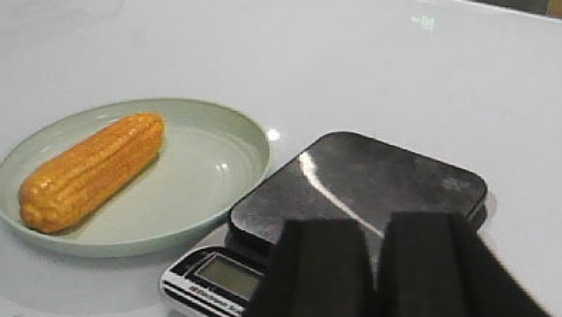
Going by the picture, should the corn be shifted left or right to make it less off-centre?
(1) right (2) left
=> 1
One statement says the corn is right of the image centre; another says it is left. Which should be accepted, the second or the first?
(1) the second (2) the first
=> 1
